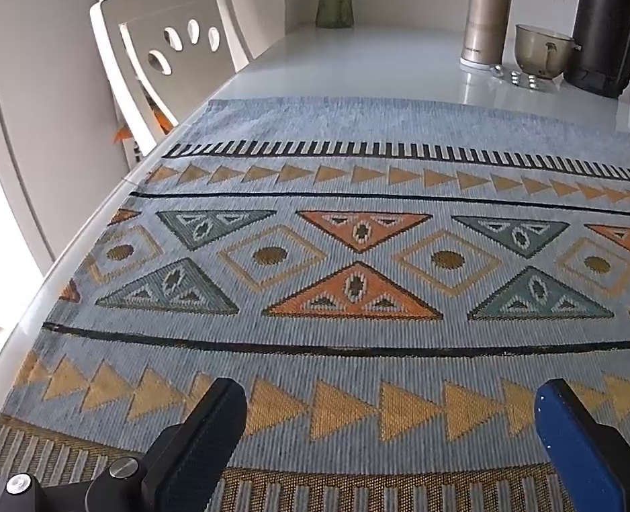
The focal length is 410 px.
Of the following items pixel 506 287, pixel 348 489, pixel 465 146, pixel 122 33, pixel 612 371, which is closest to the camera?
pixel 348 489

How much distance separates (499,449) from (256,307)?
0.127 meters

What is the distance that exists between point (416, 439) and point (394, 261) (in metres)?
0.103

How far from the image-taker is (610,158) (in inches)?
12.87

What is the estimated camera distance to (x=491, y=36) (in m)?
0.540

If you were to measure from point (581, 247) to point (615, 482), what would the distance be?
21.2 cm

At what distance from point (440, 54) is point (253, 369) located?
0.662m

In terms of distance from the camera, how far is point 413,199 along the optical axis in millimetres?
268

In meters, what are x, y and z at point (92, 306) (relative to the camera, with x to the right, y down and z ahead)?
(-0.125, 0.026, 0.204)

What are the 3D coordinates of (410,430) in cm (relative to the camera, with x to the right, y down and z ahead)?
(3.5, 6.7, 14.5)

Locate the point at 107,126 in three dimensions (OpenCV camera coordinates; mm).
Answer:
(-586, -353, 1001)

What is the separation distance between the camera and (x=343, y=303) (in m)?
0.199

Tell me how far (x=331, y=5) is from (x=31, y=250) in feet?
3.004

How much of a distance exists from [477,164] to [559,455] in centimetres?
27.1

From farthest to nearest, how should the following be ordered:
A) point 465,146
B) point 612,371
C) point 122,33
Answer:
point 122,33, point 465,146, point 612,371

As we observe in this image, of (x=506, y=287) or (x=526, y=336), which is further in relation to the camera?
(x=506, y=287)

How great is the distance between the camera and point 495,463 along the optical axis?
0.129m

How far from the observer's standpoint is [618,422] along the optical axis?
0.131 meters

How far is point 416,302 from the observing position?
197 millimetres

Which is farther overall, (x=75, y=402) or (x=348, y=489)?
(x=75, y=402)

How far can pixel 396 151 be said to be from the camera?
1.058 ft

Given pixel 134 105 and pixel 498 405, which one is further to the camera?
pixel 134 105

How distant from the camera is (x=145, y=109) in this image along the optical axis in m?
0.542
